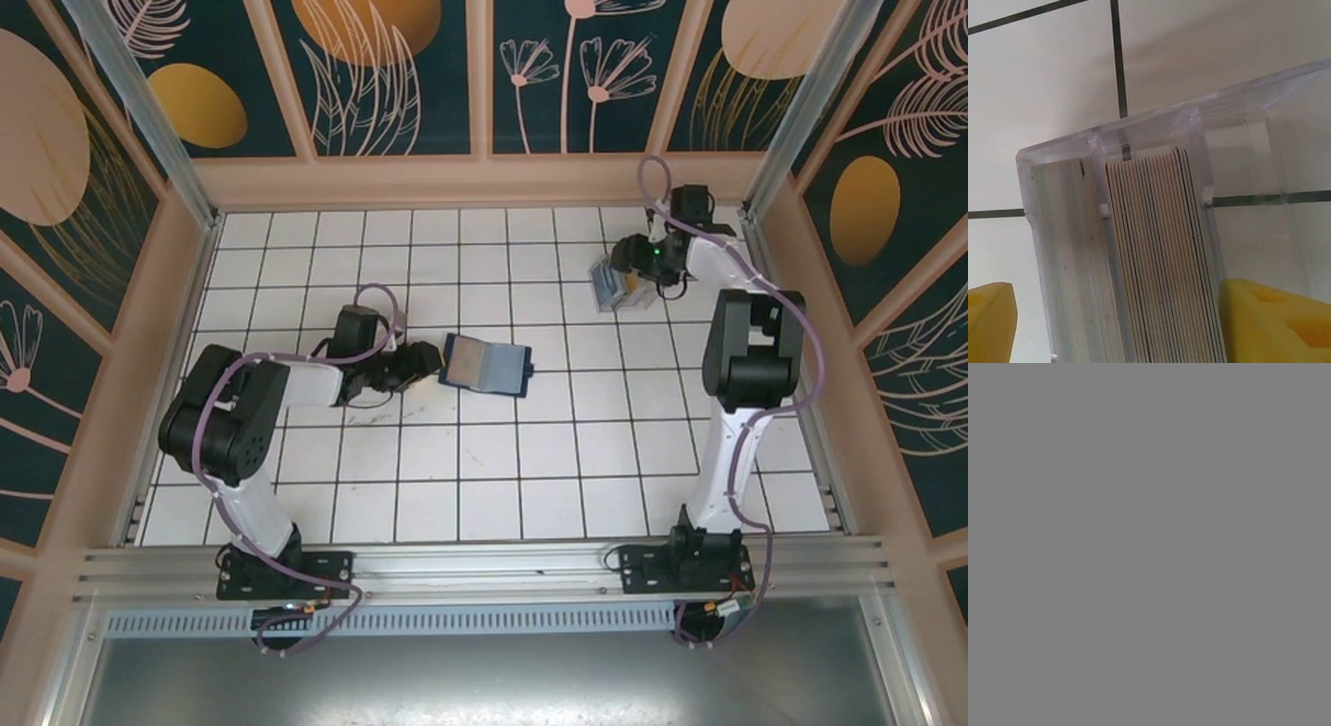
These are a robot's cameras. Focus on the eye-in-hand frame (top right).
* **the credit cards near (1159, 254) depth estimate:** 92 millimetres.
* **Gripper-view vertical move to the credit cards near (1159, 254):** Up.
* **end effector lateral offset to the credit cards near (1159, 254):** Right by 11 millimetres.
